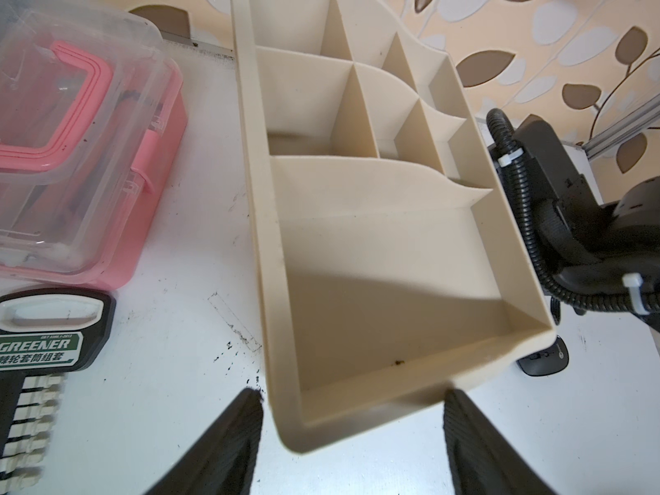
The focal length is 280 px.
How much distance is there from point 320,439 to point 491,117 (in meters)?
0.218

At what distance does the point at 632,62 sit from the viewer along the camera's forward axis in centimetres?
48.0

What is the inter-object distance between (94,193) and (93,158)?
2.9cm

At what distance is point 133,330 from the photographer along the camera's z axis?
32.3 centimetres

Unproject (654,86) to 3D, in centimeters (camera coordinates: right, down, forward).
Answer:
(67.7, -31.6, 51.6)

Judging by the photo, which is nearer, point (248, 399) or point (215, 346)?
point (248, 399)

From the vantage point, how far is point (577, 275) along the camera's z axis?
163mm

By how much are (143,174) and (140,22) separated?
0.518 feet

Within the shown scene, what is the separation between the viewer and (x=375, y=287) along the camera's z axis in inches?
5.99

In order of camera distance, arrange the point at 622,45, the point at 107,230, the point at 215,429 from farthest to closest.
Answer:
the point at 622,45
the point at 107,230
the point at 215,429

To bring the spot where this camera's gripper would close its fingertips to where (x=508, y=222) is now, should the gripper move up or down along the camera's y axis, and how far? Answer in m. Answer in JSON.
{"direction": "up", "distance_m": 0.065}

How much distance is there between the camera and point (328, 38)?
0.606 feet

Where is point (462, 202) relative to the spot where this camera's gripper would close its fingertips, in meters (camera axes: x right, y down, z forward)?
(0.079, -0.078, 0.079)

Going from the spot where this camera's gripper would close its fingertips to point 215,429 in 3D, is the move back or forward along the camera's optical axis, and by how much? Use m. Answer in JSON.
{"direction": "back", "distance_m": 0.019}

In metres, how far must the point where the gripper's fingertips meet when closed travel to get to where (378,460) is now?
0.305

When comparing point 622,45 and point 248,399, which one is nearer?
point 248,399

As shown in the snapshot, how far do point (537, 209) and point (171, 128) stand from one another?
0.400 meters

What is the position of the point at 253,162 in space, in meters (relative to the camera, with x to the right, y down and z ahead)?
(-0.028, -0.030, 0.106)

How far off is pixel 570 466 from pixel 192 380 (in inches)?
21.04

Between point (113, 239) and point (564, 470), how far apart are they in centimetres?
63.6

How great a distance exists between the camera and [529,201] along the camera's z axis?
0.180 metres

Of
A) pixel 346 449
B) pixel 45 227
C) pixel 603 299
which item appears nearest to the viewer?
pixel 603 299

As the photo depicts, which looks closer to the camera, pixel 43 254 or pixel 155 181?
pixel 43 254

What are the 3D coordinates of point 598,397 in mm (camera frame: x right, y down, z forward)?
(451, 235, 424)

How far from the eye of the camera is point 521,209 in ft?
0.594

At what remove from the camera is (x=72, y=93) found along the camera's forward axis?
0.893ft

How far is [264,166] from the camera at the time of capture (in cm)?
10.6
